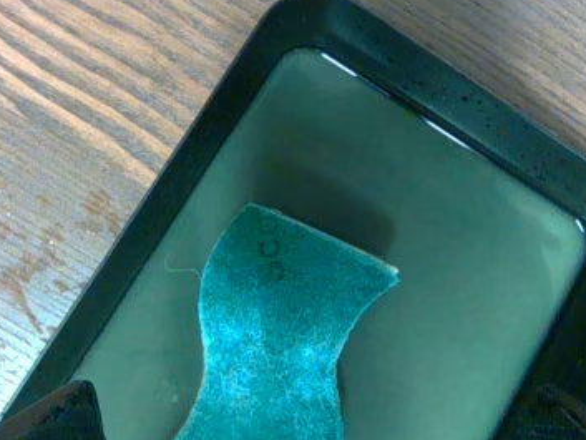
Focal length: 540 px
The camera is separated from the teal sponge @ <278, 371> by 200 millimetres.
The arm's lateral step to align the jaws with the teal sponge @ <278, 371> is 13 millimetres to the left.
